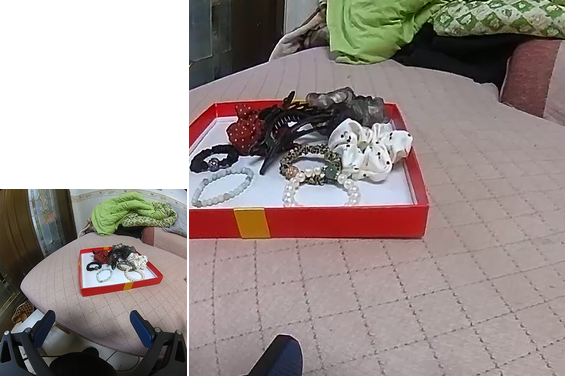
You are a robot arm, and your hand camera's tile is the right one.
Of the point at (439,188) and the point at (558,373), the more distant from the viewpoint is the point at (439,188).
Taking depth into account, the point at (558,373) and the point at (359,291) are 5.7 inches apart.
From the camera's viewpoint, the closer of the point at (535,216) and the point at (366,280) is the point at (366,280).
As the crow flies, the point at (535,216) to the point at (221,27) is 43.9 inches.
Along the camera's viewing axis, the point at (221,27) is 40.3 inches out.
The camera is separated from the point at (344,267) by 10.3 inches.
